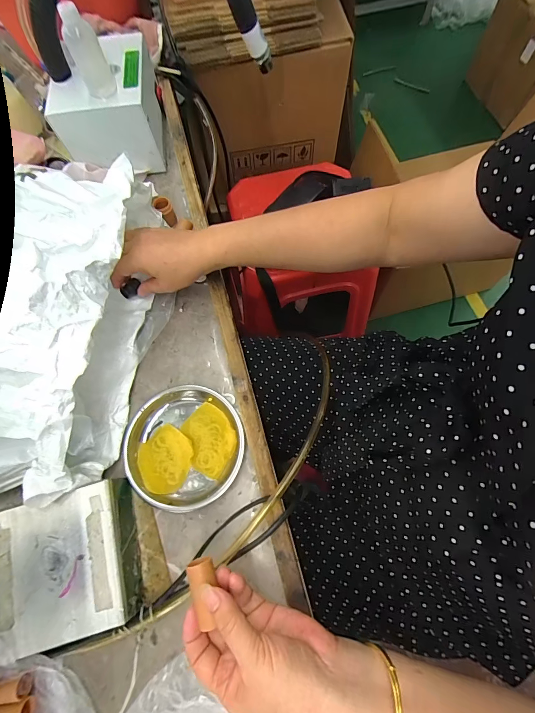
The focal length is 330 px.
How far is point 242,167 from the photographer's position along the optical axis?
2.653ft

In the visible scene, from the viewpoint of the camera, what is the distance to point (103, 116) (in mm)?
439

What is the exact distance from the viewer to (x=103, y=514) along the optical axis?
0.32m

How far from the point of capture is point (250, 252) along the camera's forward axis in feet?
1.23

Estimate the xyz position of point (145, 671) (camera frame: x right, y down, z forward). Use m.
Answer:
(-0.115, 0.297, 0.315)

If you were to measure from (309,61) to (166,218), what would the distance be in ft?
1.48

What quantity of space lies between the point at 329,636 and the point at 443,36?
8.405 feet

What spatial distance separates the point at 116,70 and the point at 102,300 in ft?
1.16

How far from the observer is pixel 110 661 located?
0.32 metres

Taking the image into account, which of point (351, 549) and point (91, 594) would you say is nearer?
point (91, 594)

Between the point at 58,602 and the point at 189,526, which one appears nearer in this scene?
the point at 58,602

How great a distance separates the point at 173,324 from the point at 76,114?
0.30 m

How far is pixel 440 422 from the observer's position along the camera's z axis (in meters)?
0.27

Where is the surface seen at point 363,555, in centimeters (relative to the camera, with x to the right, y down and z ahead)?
(11.4, 23.9, 40.0)

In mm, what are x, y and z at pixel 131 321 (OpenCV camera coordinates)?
(-174, -45, 429)

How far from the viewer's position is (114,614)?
11.34 inches

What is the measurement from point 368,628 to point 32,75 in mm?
1050

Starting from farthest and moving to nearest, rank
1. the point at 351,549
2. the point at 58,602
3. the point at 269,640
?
the point at 351,549 > the point at 58,602 > the point at 269,640

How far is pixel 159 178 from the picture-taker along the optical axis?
534 millimetres

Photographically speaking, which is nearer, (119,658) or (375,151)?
(119,658)

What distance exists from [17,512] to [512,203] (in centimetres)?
48.8

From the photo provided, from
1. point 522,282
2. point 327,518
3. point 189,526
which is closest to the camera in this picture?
point 522,282

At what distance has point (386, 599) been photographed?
375mm
